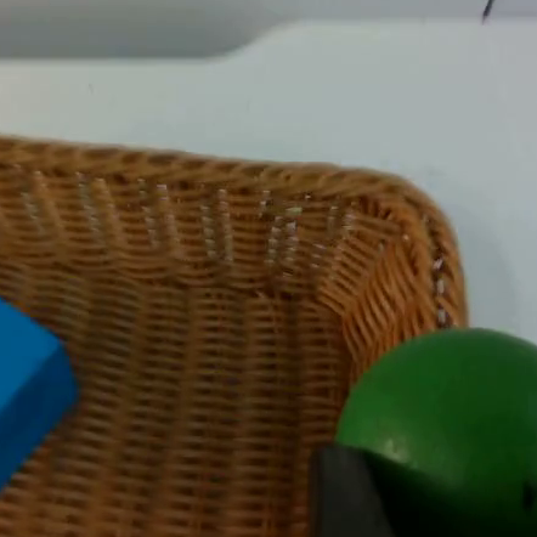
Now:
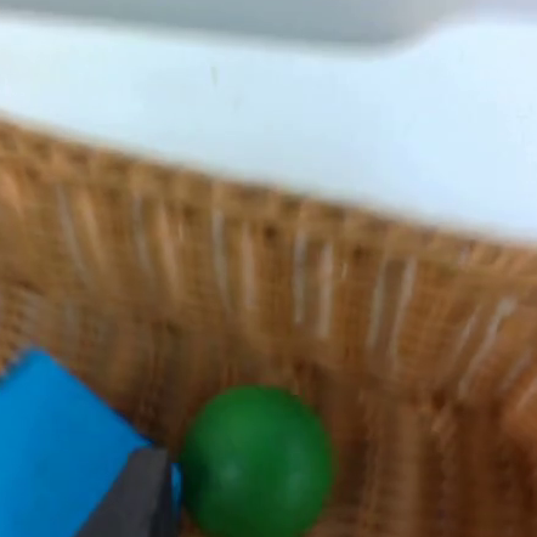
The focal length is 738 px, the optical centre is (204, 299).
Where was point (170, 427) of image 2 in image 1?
[73, 339]
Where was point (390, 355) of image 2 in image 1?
[228, 263]
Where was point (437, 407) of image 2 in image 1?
[270, 297]
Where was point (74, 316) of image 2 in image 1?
out of view
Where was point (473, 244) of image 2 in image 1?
[263, 168]
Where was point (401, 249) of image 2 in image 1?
[213, 179]
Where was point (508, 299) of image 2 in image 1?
[295, 206]
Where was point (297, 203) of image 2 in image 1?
[136, 157]
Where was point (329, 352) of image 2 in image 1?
[185, 269]
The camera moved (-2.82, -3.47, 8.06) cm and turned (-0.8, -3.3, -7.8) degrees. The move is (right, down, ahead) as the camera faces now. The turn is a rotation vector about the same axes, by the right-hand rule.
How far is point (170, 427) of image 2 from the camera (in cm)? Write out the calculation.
In image 1: (73, 339)
Lens distortion: small
With the camera's turn undone = (73, 339) rotated by (0.8, 3.3, 7.8) degrees = (113, 313)
Disparity in y = 313 - 427 = -114 px
Pixels from centre = 313 - 299 = 14 px
Depth = (focal length * move down - pixels from centre * move ahead) / disparity = (738 * (-3.47) - 14 * 8.06) / (-114) = (-2560.86 - 112.84) / (-114) = -2673.7 / (-114) = 23.5 cm
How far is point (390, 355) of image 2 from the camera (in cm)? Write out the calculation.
In image 1: (228, 263)
Lens distortion: small
With the camera's turn undone = (228, 263) rotated by (0.8, 3.3, 7.8) degrees = (276, 259)
Disparity in x = 276 - 390 = -114 px
Pixels from centre = 276 - 204 = 72 px
Depth = (focal length * move right - pixels from centre * move ahead) / disparity = (738 * (-2.82) - 72 * 8.06) / (-114) = (-2081.16 - 580.32) / (-114) = -2661.48 / (-114) = 23.3 cm
